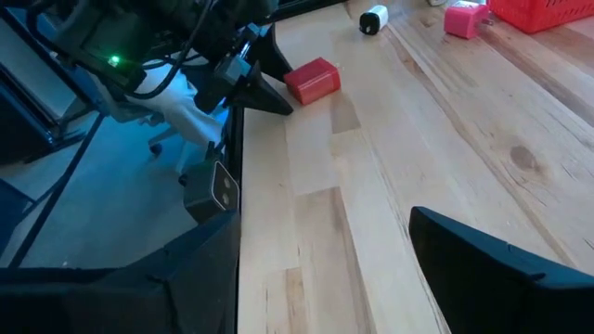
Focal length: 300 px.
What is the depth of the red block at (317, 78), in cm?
37.1
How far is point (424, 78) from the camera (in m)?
0.352
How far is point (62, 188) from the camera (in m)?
1.844
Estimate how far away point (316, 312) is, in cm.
20.7
